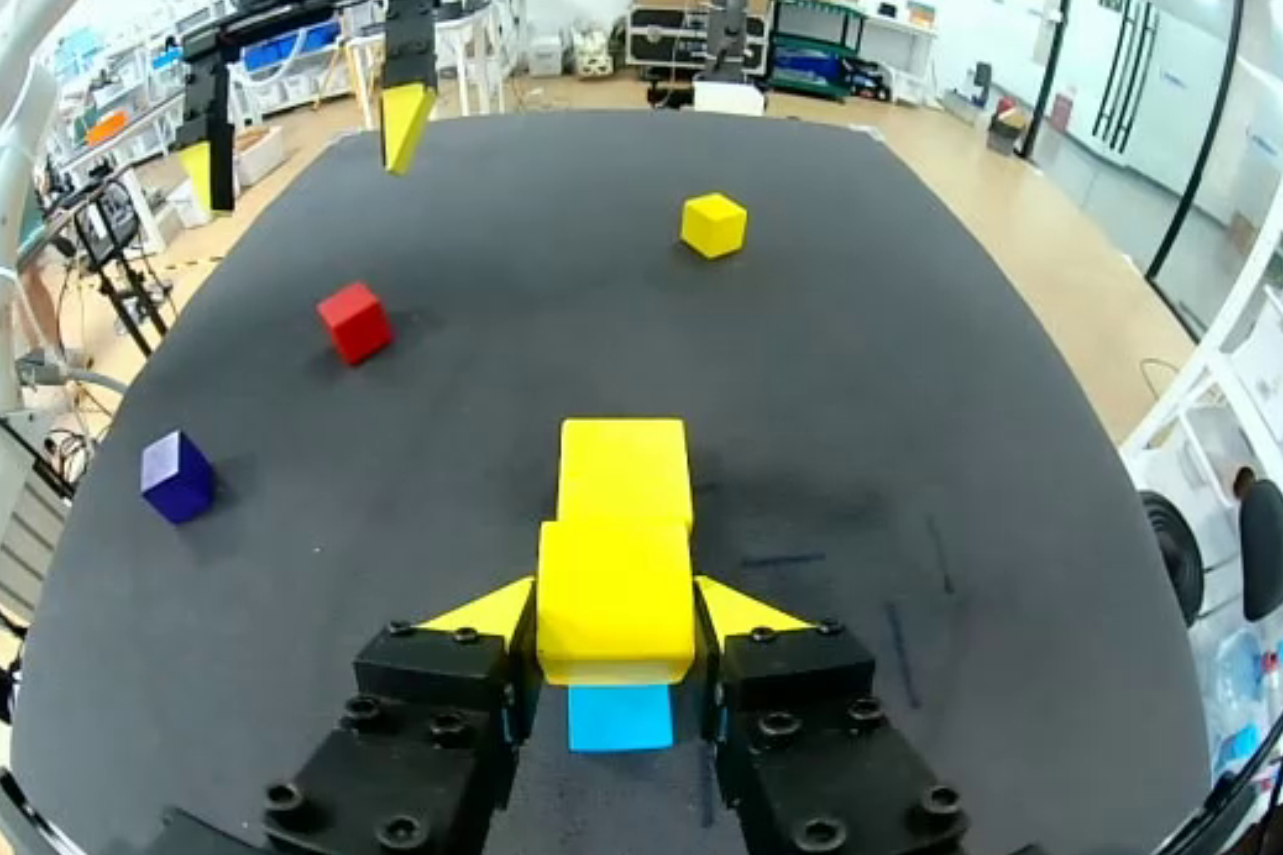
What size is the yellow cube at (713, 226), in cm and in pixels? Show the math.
Real size ≈ 4.1 cm
Endpoints: (683, 226), (745, 226)
Size in the image = 745 - 683 = 62 px
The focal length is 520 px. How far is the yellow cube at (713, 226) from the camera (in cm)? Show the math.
Distance = focal length × real size / size in the image = 520 × 4.1 / 62 = 34.4 cm
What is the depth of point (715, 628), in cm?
8.2
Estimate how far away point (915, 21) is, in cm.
307.1
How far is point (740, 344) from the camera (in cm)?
27.9
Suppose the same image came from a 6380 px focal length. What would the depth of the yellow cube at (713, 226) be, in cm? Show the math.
Distance = focal length × real size / size in the image = 6380 × 4.1 / 62 = 421.9 cm
